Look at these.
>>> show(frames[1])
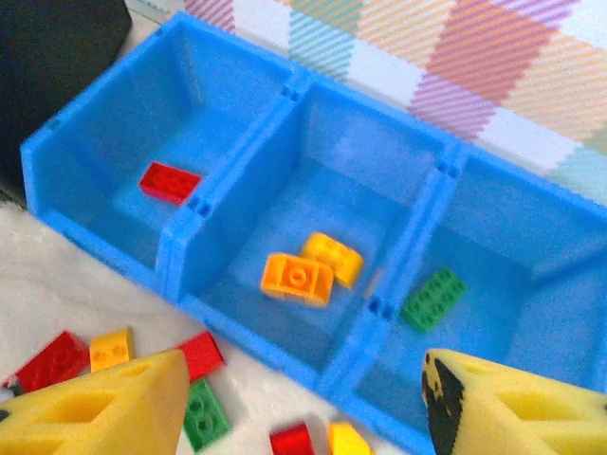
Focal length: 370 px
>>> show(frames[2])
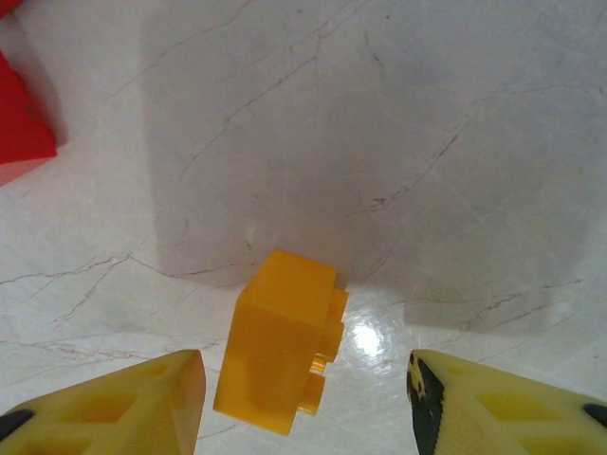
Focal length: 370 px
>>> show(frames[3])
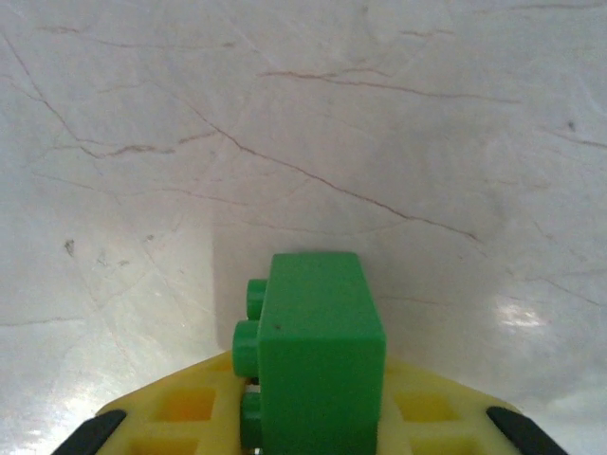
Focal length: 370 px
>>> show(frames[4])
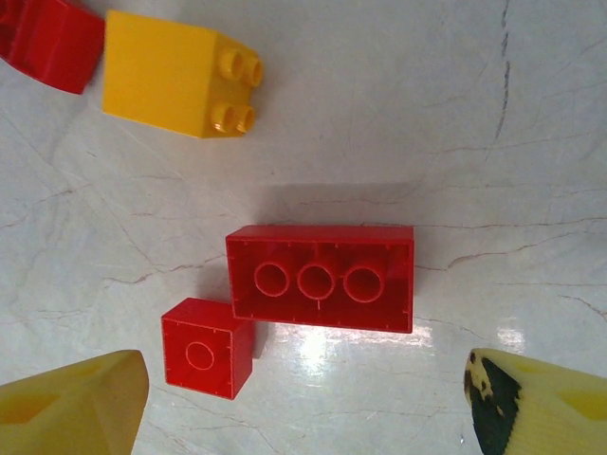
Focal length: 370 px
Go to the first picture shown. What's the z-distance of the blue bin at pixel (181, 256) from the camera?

About 27.4 cm.

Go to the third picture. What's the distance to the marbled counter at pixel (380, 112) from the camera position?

About 7.3 cm.

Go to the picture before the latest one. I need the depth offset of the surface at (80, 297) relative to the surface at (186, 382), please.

The surface at (80, 297) is farther by 3.2 cm.

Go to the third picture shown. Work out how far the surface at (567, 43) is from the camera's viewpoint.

Estimated at 6.3 cm.

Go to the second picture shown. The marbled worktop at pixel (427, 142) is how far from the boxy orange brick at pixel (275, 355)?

I get 6.1 cm.

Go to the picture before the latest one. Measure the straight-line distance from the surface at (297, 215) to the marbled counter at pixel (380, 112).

~2.8 cm

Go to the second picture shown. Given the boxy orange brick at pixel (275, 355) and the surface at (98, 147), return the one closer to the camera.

The boxy orange brick at pixel (275, 355) is closest.

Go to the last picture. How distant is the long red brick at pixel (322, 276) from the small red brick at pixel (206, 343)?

Close to 5.4 cm.

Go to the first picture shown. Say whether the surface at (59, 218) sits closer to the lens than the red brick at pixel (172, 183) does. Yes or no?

Yes

